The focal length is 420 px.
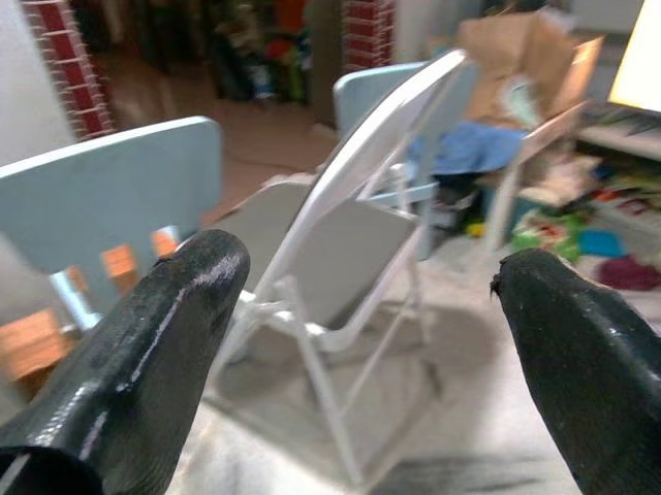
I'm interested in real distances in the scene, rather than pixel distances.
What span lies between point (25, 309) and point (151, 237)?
0.389m

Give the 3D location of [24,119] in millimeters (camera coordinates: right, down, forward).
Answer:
(-610, -251, 831)

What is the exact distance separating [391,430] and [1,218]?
79.8 cm

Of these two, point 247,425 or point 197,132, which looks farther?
point 247,425

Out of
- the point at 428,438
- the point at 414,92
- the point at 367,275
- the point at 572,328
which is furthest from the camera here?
the point at 428,438

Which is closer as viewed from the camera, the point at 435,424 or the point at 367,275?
the point at 367,275

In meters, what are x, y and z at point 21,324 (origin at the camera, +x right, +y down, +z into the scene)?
(-0.616, 0.159, 0.831)

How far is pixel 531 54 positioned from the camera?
1143 millimetres

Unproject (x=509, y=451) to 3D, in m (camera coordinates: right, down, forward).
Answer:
(0.368, 0.423, 0.850)

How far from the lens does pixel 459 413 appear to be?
914 mm

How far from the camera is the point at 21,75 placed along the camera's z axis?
80.8 centimetres

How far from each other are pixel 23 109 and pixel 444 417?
3.534ft

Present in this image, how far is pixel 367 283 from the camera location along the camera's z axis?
710 mm

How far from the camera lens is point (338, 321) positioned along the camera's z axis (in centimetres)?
65.1

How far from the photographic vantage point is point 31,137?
0.847m

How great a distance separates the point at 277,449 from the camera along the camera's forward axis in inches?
34.35

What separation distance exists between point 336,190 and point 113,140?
1.299ft

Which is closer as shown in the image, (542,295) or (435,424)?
(542,295)

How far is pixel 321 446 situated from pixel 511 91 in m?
1.036

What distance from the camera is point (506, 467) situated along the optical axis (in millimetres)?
829

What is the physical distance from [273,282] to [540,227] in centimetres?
101.3

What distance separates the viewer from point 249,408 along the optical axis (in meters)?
0.947

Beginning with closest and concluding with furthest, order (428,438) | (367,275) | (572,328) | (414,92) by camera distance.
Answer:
(572,328) → (414,92) → (367,275) → (428,438)
